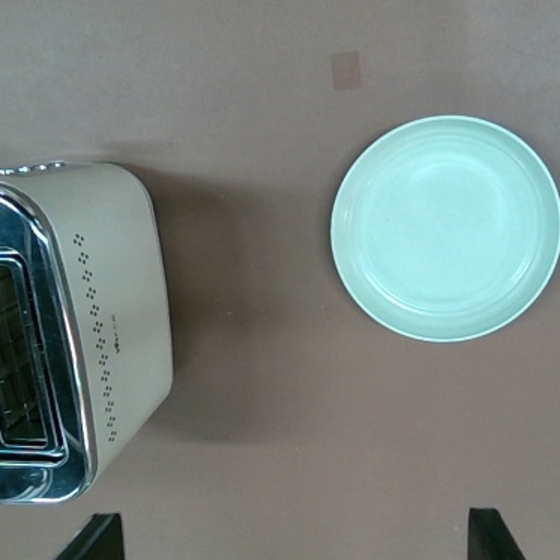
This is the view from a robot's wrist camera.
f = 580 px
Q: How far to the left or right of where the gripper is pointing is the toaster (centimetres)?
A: 22.7 cm to the left
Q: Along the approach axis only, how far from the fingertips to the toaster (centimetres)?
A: 26.8 cm
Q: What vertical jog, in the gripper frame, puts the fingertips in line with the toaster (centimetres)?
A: 1.8 cm up
